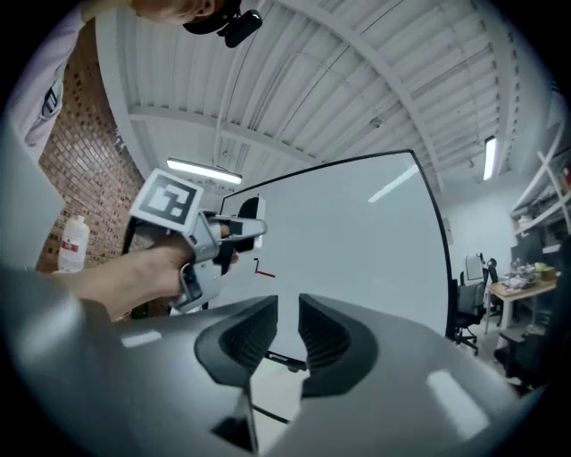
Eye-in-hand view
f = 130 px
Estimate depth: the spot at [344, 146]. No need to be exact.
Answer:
roughly 1.77 metres
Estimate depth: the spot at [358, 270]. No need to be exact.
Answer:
roughly 0.43 metres
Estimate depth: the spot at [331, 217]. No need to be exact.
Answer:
roughly 0.54 metres
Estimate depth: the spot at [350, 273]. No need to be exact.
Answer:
roughly 0.44 metres
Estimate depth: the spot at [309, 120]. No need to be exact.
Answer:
roughly 1.43 metres
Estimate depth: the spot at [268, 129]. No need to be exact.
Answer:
roughly 1.58 metres
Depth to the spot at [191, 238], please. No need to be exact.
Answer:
roughly 0.12 metres
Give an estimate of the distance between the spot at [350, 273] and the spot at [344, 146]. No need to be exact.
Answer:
roughly 2.03 metres
